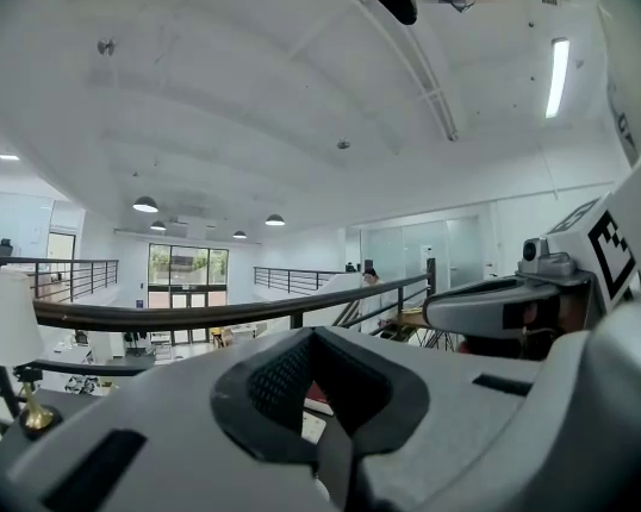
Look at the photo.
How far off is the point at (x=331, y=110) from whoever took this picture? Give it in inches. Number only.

96.4

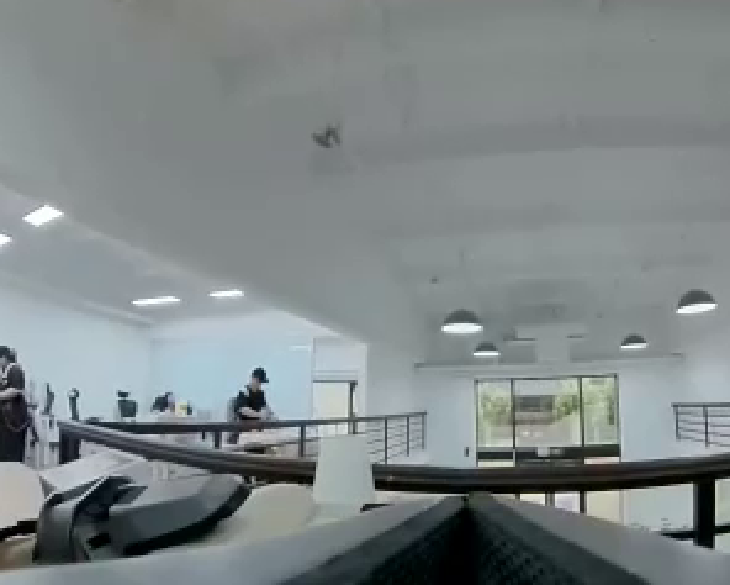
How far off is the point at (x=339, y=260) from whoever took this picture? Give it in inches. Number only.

199.5

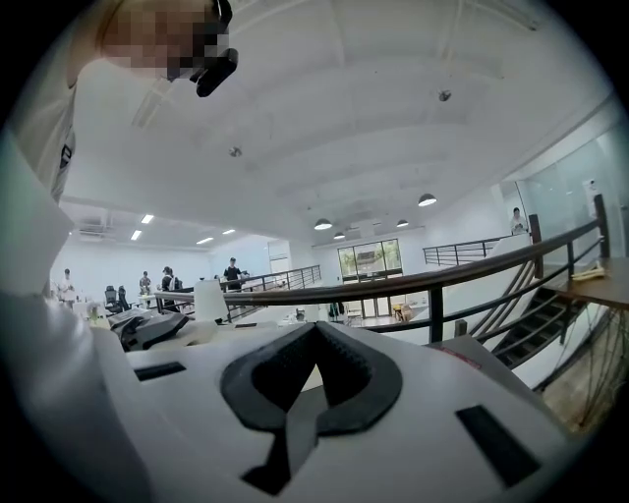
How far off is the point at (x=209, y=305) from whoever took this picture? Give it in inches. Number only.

22.4

